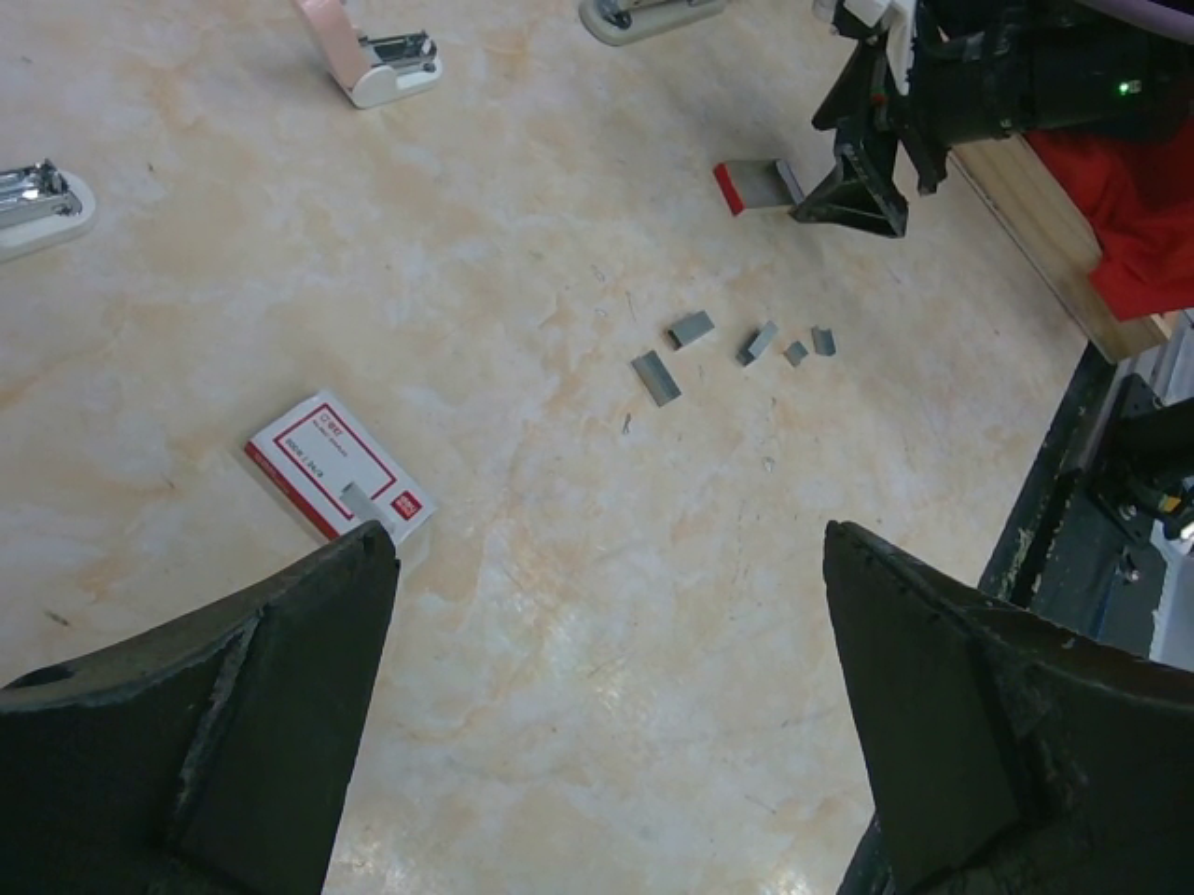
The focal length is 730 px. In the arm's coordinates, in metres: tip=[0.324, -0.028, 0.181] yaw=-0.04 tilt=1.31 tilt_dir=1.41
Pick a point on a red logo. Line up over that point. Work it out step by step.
Red logo: at (407, 504)
Going straight down, the gripper lands at: (433, 653)
Offset right in the image ≈ -0.019 m
Offset up in the image ≈ 0.056 m
Image right, in the arm's axes = (cos(yaw), sin(yaw)) = (cos(-0.04), sin(-0.04)) = (0.999, -0.040)
Image up, in the arm's axes = (-sin(yaw), cos(yaw)) = (0.040, 0.999)
Move = offset right × image right + offset up × image up = -0.019 × (0.999, -0.040) + 0.056 × (0.040, 0.999) = (-0.017, 0.057) m
New position = tip + move = (0.324, -0.028) + (-0.017, 0.057) = (0.307, 0.029) m
Distance to move = √((-0.017)² + 0.057²) = 0.059 m
Already lined up (within 0.02 m)? 0.059 ≥ 0.02, so no
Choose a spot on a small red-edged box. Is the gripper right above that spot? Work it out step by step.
Small red-edged box: at (318, 452)
Going straight down, the gripper lands at: (433, 653)
Offset right in the image ≈ -0.056 m
Offset up in the image ≈ 0.071 m
Image right, in the arm's axes = (cos(yaw), sin(yaw)) = (cos(-0.04), sin(-0.04)) = (0.999, -0.040)
Image up, in the arm's axes = (-sin(yaw), cos(yaw)) = (0.040, 0.999)
Move = offset right × image right + offset up × image up = -0.056 × (0.999, -0.040) + 0.071 × (0.040, 0.999) = (-0.053, 0.073) m
New position = tip + move = (0.324, -0.028) + (-0.053, 0.073) = (0.271, 0.045) m
Distance to move = √((-0.053)² + 0.073²) = 0.090 m
Lined up (within 0.02 m)? 0.090 ≥ 0.02, so no
